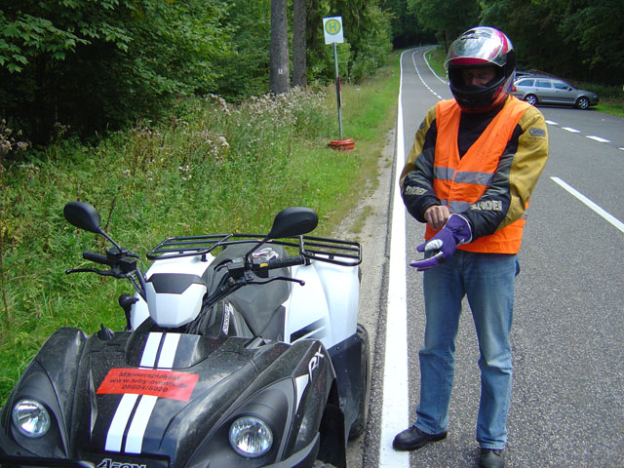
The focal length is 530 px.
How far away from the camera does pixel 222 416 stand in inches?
69.9

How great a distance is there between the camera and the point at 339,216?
25.0 ft

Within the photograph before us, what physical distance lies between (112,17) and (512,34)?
42.2 metres

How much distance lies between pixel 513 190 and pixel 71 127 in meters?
8.14

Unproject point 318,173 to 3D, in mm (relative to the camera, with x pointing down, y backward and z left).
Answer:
(-1102, -9641, -115)

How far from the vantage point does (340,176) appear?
984 cm

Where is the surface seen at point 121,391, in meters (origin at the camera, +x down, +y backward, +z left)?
(0.53, -1.81, 0.65)

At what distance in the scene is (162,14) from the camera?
8609 millimetres

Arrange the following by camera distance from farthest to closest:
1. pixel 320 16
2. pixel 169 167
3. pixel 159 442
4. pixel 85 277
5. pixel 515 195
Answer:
pixel 320 16
pixel 169 167
pixel 85 277
pixel 515 195
pixel 159 442

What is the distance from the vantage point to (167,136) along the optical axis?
25.5ft

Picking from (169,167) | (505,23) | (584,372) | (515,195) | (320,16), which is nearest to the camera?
(515,195)

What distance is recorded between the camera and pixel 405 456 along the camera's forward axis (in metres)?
2.95

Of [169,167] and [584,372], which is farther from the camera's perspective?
[169,167]

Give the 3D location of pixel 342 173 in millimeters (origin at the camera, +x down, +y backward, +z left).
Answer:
(-1162, -10164, -586)

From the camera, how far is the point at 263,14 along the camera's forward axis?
26.0m

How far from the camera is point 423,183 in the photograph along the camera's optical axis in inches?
108

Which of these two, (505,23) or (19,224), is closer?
(19,224)

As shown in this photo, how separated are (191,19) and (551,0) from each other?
105 ft

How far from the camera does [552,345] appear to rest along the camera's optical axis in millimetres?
4141

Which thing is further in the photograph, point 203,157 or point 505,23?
point 505,23

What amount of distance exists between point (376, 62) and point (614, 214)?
4584cm

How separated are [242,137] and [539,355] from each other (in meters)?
6.27

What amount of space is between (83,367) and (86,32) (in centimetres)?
617
